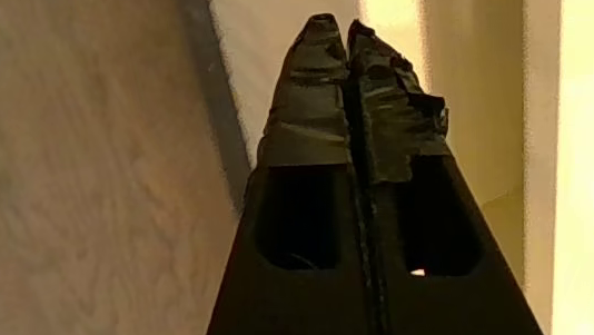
Would you say the spot at pixel [207, 271] sits under 200 cm away from the camera? Write 1 for yes and 0 for no. Answer: 1
So how far away from us is the spot at pixel [117, 94] in this picture? Reply in plain English. Answer: About 63.5 cm.
Compute the depth of the spot at pixel [591, 258] in camera coordinates. Reply in plain English. Answer: It's roughly 30.2 cm from the lens.
